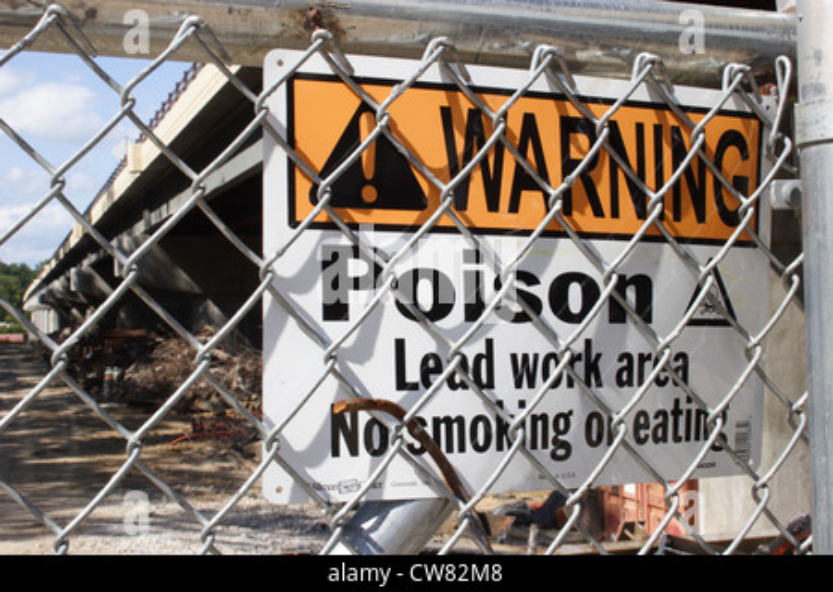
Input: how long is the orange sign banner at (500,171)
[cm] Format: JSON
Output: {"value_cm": 32.4}
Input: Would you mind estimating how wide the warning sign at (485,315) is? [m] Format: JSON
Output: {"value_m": 0.339}
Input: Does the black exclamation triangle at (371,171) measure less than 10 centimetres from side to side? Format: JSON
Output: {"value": true}
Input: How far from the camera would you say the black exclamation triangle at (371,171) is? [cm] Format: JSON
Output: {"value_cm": 78.1}
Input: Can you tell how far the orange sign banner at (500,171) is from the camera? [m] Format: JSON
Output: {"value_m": 0.814}
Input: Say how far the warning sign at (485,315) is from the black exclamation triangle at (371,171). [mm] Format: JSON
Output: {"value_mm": 124}
